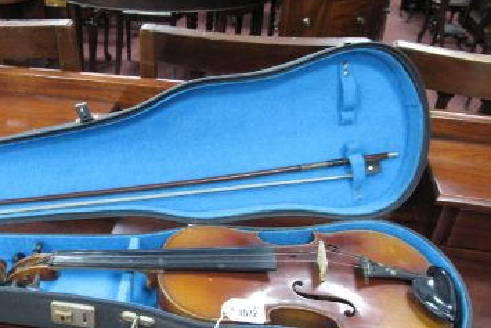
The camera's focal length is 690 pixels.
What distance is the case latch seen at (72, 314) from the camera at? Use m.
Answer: The case latch seen at (72, 314) sits about 0.781 meters away.
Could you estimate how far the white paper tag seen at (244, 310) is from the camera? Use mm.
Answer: Roughly 754 millimeters.
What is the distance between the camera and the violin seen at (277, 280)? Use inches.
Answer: Maybe 31.1 inches.
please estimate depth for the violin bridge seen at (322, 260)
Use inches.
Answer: Around 30.8 inches.
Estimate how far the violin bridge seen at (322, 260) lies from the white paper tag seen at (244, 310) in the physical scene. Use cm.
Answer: Roughly 11.0 centimeters.
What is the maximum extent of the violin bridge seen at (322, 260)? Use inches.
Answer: Estimated 1.8 inches.
